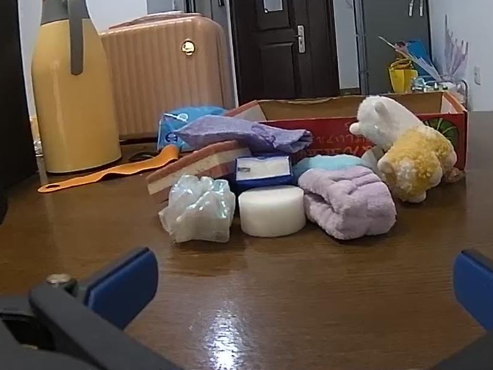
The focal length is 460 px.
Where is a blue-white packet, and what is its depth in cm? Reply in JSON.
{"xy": [263, 170], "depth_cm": 42.5}
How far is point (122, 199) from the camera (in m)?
0.521
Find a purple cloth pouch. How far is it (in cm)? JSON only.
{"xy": [245, 132], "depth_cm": 47.6}
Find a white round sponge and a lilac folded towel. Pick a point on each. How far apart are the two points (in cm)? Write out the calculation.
White round sponge: at (273, 210), depth: about 38.7 cm
Lilac folded towel: at (349, 201), depth: about 36.1 cm
Difference in the image plane: about 6.4 cm
Depth difference = 38.7 - 36.1 = 2.6 cm
Straight-line distance = sqrt(difference in the image plane^2 + depth difference^2) = sqrt(6.4^2 + 2.6^2) = 6.9 cm
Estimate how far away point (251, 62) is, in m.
5.208
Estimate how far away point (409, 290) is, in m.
0.285
